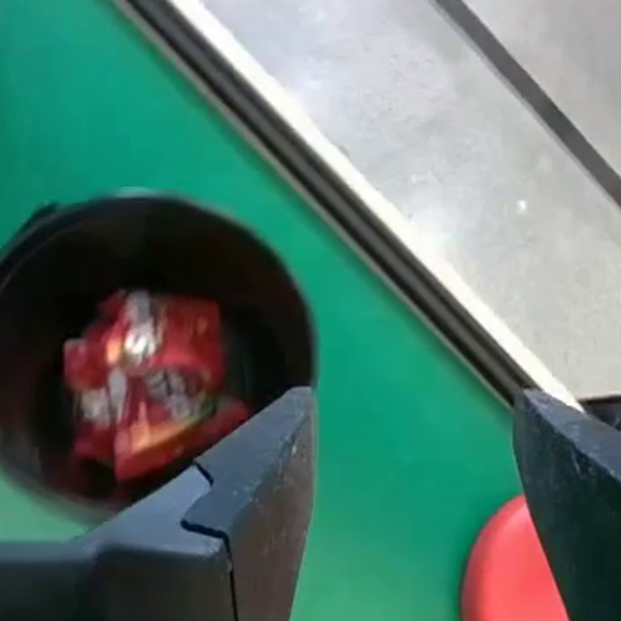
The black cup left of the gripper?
yep

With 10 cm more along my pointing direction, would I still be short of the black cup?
yep

